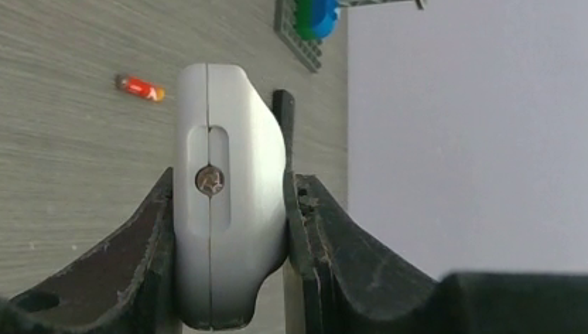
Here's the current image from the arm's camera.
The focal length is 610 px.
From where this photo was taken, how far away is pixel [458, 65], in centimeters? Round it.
About 91 cm from the camera.
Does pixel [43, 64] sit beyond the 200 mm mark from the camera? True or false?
true
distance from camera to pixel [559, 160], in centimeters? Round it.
The camera is 86 cm from pixel [559, 160].
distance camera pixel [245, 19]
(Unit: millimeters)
About 587 mm.
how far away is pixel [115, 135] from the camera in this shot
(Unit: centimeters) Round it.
Around 39 cm.
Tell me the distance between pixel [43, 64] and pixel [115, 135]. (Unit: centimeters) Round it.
Just about 8 cm.
